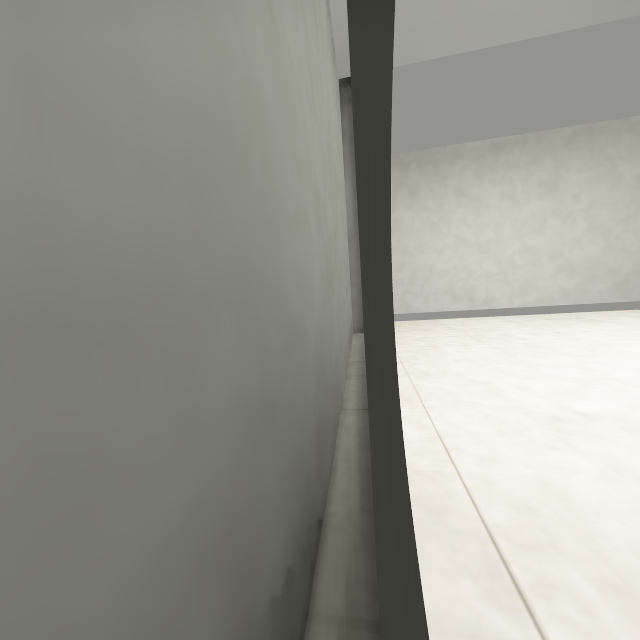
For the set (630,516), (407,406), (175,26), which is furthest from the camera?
(407,406)

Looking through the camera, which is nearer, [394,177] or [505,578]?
[505,578]

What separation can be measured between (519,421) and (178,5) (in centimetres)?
212.9

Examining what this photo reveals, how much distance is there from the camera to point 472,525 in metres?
0.93

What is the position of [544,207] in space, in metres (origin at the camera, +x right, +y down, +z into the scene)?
(5.656, -2.834, 6.377)

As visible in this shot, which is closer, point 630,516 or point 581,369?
point 630,516

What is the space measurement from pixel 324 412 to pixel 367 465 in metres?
0.39

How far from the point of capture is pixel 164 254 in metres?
0.26

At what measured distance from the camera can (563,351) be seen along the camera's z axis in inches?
111.72

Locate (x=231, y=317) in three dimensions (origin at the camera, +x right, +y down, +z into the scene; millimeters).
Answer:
(-135, -4, 387)

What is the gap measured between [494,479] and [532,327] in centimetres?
414.8

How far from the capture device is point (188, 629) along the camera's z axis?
267mm

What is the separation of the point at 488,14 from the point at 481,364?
445.5 cm

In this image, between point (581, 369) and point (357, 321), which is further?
point (357, 321)

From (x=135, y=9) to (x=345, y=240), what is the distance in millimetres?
3683

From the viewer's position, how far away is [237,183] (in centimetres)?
42.9

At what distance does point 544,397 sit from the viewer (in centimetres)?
183.3

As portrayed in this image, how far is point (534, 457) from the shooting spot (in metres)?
1.25

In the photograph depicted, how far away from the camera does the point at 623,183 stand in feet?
19.87

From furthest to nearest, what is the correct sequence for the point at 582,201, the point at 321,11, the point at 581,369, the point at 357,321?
the point at 582,201
the point at 357,321
the point at 581,369
the point at 321,11

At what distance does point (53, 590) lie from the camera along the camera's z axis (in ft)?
0.52

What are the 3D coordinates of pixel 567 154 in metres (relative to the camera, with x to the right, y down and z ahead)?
(6.017, -4.023, 6.154)

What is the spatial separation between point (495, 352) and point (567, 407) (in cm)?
138.9
